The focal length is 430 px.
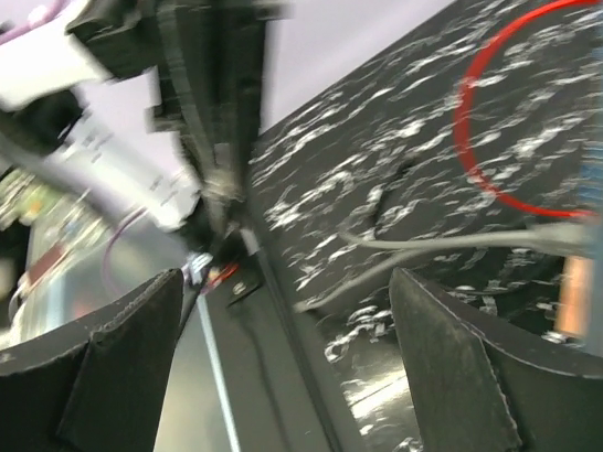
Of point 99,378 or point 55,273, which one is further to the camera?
point 55,273

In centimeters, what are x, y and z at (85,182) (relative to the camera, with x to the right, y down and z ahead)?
(-45.1, -9.1, 88.7)

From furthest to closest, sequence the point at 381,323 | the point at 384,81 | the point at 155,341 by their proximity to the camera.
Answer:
1. the point at 384,81
2. the point at 381,323
3. the point at 155,341

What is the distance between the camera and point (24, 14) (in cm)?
68.7

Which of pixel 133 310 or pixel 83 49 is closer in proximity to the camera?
pixel 133 310

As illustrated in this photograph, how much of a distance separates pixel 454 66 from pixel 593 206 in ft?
1.996

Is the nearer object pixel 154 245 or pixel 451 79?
pixel 451 79

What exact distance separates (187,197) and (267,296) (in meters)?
0.198

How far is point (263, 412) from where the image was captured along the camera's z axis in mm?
584

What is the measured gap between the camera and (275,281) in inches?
27.56

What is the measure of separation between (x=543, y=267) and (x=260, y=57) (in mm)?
445

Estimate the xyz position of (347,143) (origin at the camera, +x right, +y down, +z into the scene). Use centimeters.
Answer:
(8.3, -15.0, 78.9)

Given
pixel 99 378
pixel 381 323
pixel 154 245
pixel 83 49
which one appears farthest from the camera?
pixel 154 245

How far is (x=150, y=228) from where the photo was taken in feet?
3.051

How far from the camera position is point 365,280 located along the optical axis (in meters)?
0.625

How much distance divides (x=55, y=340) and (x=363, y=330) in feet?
1.743

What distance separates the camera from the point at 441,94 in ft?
2.456

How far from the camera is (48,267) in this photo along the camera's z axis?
3.380 feet

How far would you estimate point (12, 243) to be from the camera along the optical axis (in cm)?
160.4

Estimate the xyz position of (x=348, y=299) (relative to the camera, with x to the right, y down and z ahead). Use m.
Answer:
(0.067, 0.105, 0.621)

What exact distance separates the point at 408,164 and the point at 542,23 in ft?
1.118

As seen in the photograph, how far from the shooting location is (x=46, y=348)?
7.9 centimetres

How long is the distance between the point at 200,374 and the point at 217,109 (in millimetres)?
530
